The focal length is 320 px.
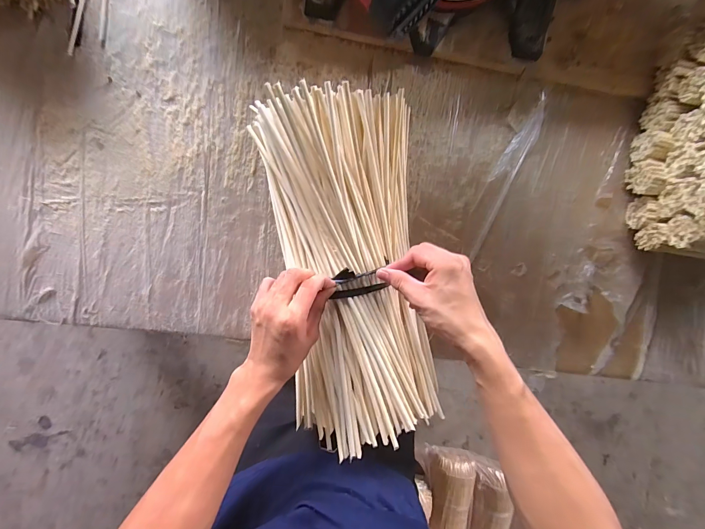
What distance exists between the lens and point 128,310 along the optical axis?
587 millimetres

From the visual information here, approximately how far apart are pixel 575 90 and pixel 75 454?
1.956 metres

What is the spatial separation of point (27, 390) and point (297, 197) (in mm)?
1495

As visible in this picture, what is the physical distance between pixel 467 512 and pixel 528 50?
139.7 centimetres

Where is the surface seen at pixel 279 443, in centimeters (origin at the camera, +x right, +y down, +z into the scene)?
(-12.6, 30.6, 54.4)

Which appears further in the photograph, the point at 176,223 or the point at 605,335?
the point at 605,335

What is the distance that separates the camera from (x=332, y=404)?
450mm

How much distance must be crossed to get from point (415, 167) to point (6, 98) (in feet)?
2.389

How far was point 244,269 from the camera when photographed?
1.984 ft

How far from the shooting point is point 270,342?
1.213ft

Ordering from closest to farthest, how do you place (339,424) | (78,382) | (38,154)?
1. (339,424)
2. (38,154)
3. (78,382)

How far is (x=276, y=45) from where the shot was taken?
1.918 feet

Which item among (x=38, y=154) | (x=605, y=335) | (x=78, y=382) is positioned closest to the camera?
(x=38, y=154)

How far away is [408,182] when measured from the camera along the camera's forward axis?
619mm

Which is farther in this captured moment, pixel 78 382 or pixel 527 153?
pixel 78 382

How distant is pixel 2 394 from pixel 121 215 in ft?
3.996

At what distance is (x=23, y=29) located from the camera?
0.540 metres

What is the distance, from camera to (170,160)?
577mm

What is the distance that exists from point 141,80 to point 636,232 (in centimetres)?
97.6

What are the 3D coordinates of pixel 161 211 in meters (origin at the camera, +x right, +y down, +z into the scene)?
(-0.350, -0.096, 0.581)

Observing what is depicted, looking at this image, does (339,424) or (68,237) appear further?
(68,237)

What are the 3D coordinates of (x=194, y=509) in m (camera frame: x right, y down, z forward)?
(-0.159, 0.248, 0.321)

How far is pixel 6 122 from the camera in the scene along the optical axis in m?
0.552
